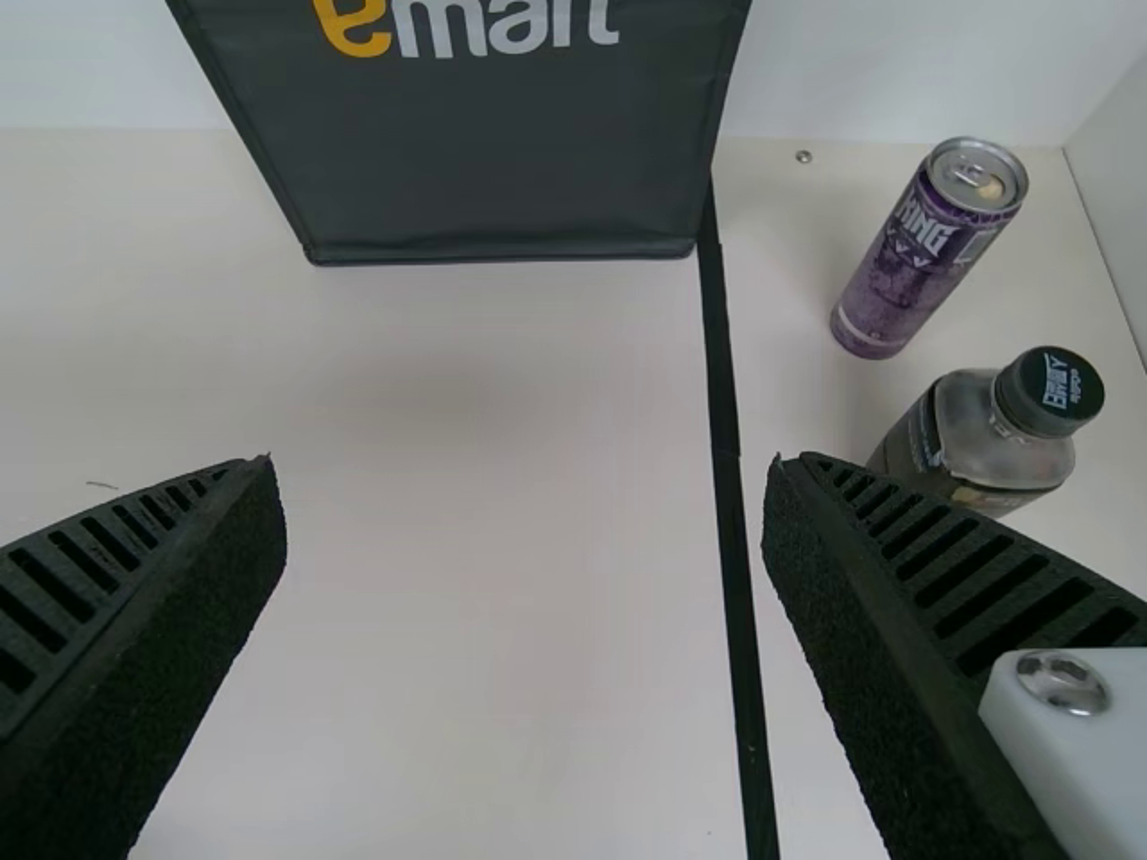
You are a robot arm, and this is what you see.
If a crop box centered on the black strip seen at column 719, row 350 were slid until it was centered on the bottle seen at column 986, row 443, would it slide left or right?
[A] right
[B] left
[A]

Which edge should a side-to-side scan start from, left or right, if the black strip is meant to come ahead of the bottle seen at column 986, row 443?
[A] left
[B] right
[A]

Suppose the bottle seen at column 986, row 443 and the black strip were shifted, keeping their distances from the camera, so it looked straight through both. Which would be in front, the bottle seen at column 986, row 443 or the black strip?
[A] the black strip
[B] the bottle
[B]

